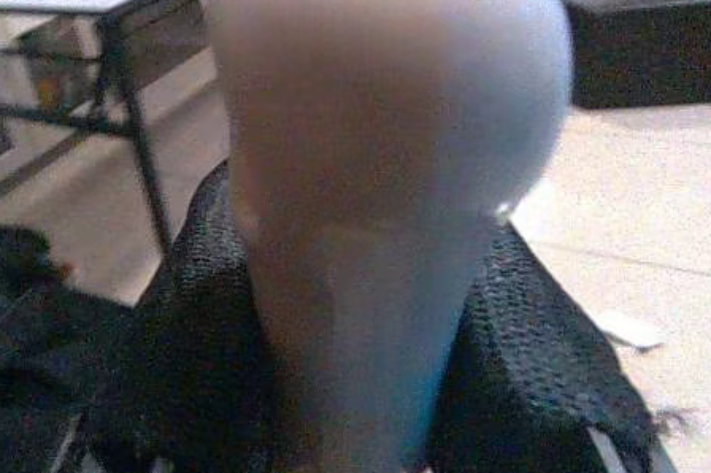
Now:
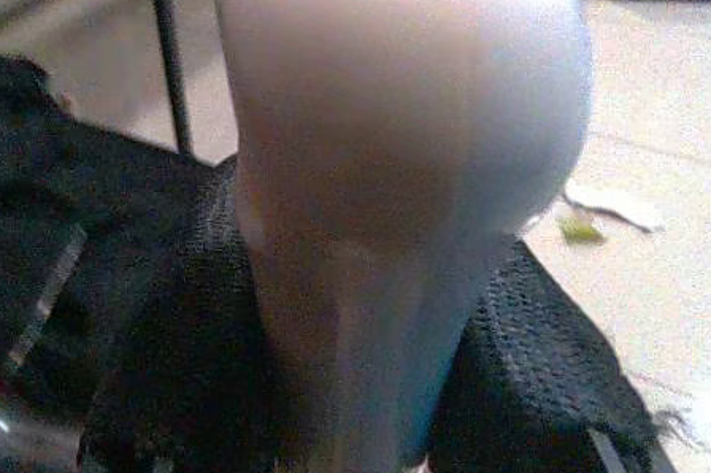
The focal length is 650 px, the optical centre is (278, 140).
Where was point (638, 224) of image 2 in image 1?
[636, 344]
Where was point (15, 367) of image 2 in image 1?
out of view
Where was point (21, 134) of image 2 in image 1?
[23, 309]
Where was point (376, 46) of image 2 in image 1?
moved
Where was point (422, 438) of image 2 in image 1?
on the gripper
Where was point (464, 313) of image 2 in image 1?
on the gripper
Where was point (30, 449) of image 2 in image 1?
out of view
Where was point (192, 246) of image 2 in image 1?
on the gripper
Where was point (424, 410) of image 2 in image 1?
on the gripper
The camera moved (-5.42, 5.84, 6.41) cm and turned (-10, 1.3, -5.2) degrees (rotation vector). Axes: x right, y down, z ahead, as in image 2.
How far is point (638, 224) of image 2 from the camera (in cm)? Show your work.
Same point in image 1: (636, 344)
Lens distortion: small
Without the rotation = (636, 344) rotated by (10, -1.3, 5.2) degrees = (589, 252)
Disparity in x = 589 − 638 = -49 px
Pixels from centre = 589 − 278 = 311 px
Depth = (focal length × move right − pixels from centre × move ahead) / disparity = (650 × (-5.42) − 311 × 6.41) / (-49) = (-3523 − 1993.51) / (-49) = -5516.51 / (-49) = 112.6 cm
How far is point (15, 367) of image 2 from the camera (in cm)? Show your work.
Same point in image 1: out of view, so can't triangulate
Depth by eye ≈ 62.7 cm
